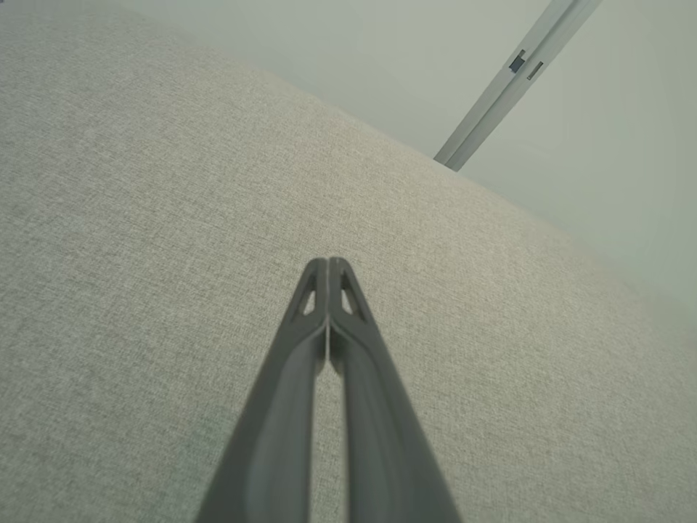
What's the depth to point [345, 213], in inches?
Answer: 10.7
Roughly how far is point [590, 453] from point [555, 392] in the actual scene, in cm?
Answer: 4.0
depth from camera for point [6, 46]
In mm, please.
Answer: 225
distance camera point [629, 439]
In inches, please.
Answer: 10.5
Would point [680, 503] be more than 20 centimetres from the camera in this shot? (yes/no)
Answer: yes
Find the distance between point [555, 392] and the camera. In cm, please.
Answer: 25.7
